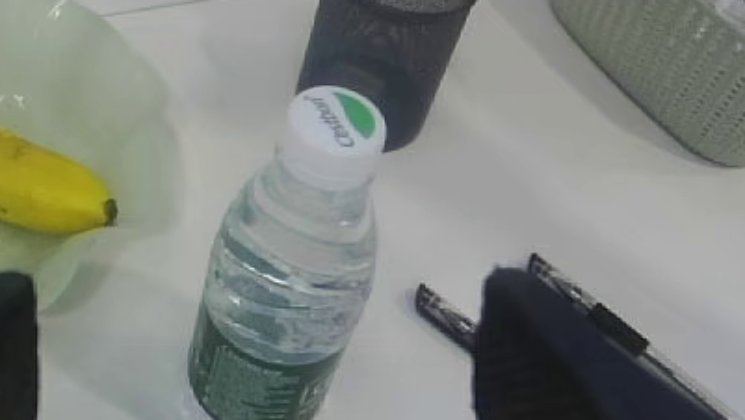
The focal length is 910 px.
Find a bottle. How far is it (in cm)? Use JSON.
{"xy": [287, 290], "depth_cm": 30.4}
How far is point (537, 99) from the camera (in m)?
0.58
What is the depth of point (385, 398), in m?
0.41
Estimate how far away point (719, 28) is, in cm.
51.0
